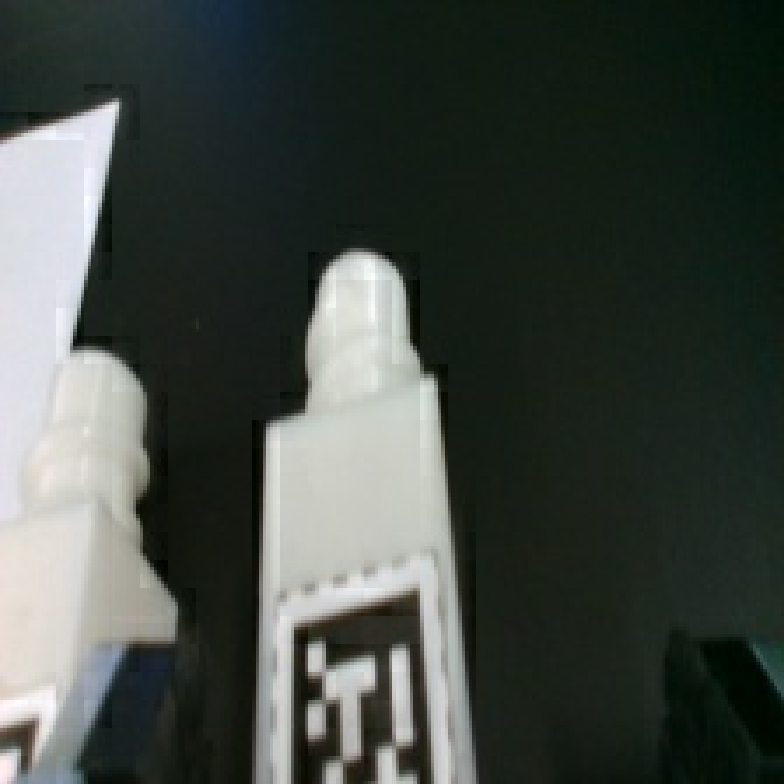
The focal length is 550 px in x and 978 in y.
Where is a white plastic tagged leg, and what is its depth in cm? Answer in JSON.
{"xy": [362, 691], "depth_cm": 7.5}
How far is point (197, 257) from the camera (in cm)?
15.6
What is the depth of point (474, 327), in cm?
13.2
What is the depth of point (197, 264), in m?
0.155
